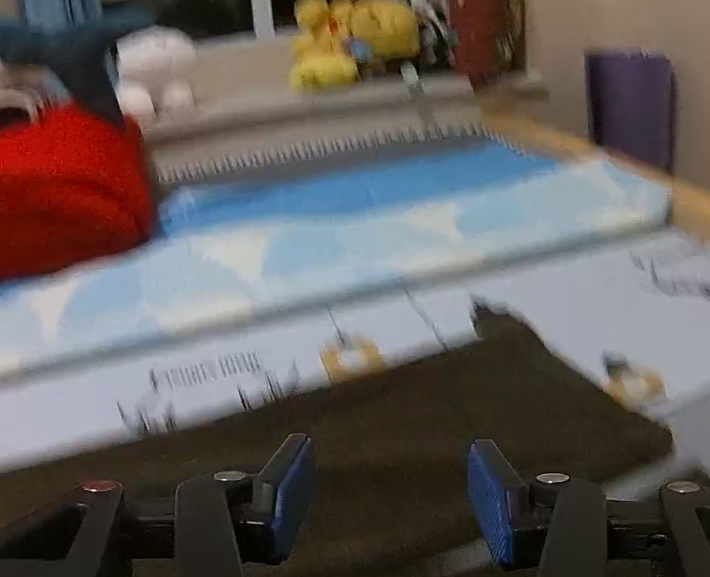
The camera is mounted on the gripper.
Does point 94,169 sit beyond the 17 inches mark from the camera? True or false?
true
Roughly how far is point 669,141 from point 262,441 in the actual scene? I need it in inches.
approximately 48.9 inches
How far apart are point 556,179 and point 94,169 in real space, point to point? I need it in inches.
approximately 30.1 inches
How do point 669,141 and point 692,287 compare, which is closer to the camera?
point 692,287
Depth check: which is nearer the camera, point 556,179 or point 262,441?
point 262,441
Find the depth of point 566,36. I need it in inches.
approximately 55.4 inches
Tell me if point 180,150 is beyond 30 inches from the camera. True or false?
true
